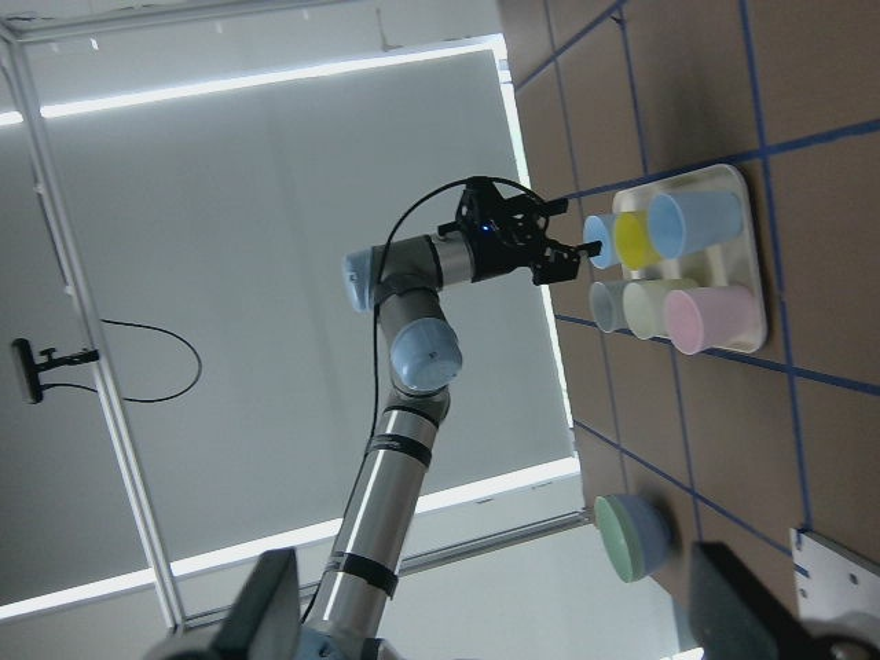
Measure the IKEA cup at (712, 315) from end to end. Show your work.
Actual size: about 9.8 cm
Endpoints: (666, 326), (753, 307)
Size in the image = sqrt((753 - 666)^2 + (326 - 307)^2) = 89 px
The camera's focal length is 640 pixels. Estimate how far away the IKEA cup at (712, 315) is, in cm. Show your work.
Distance = focal length * actual size / size in the image = 640 * 9.8 / 89 = 70.5 cm
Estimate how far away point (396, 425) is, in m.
0.745
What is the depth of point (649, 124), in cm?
86.2
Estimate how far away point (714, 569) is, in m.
0.132
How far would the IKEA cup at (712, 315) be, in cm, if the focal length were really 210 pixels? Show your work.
Distance = focal length * actual size / size in the image = 210 * 9.8 / 89 = 23.1 cm
